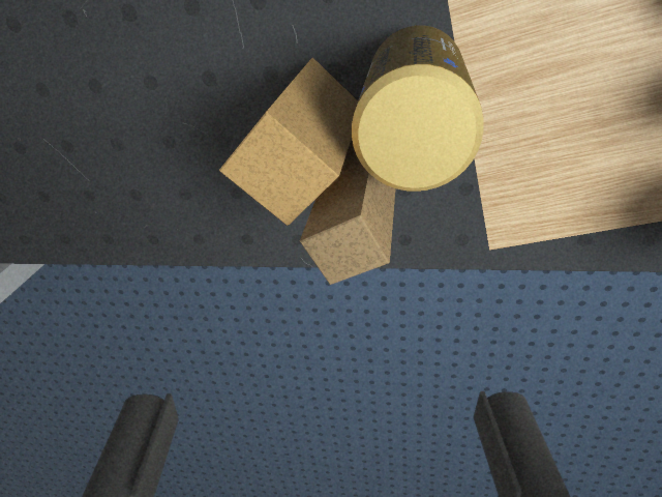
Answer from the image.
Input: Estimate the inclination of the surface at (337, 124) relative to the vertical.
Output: 0°
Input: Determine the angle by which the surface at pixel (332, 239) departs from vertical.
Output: 90°
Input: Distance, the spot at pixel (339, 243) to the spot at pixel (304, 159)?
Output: 48 mm
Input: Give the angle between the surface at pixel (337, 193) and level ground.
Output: 90°
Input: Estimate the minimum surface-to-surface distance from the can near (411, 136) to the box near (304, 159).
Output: 12 mm
